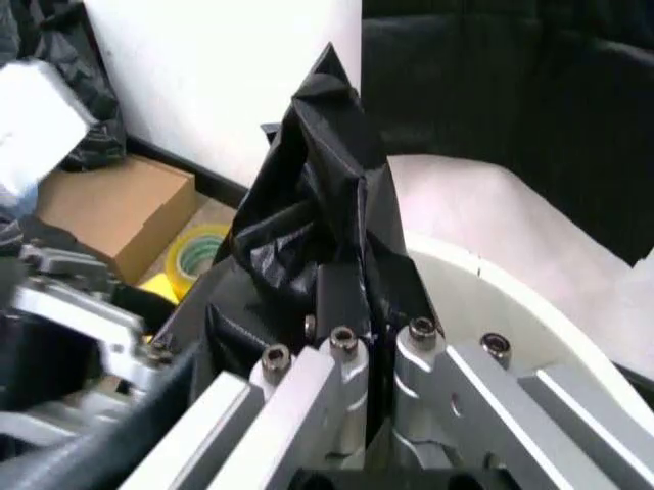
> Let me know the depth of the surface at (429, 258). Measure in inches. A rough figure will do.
9
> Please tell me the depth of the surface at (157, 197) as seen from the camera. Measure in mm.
622
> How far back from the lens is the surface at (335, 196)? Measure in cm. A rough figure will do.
13
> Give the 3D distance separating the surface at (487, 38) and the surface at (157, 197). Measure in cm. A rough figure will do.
57
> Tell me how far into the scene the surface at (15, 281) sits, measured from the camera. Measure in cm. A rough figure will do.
12
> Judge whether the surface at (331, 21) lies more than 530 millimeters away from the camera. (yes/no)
no
